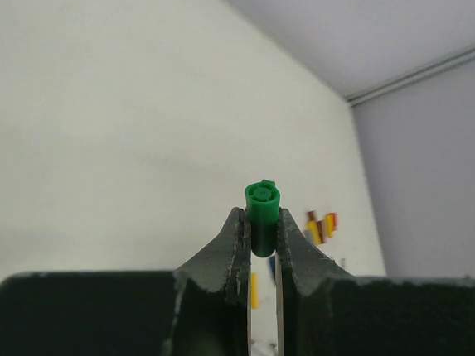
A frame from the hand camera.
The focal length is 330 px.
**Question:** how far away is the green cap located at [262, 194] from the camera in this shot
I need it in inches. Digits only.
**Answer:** 4.9

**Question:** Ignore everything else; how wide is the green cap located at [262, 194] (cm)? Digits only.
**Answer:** 1.1

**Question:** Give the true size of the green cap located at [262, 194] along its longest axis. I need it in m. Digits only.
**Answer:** 0.033

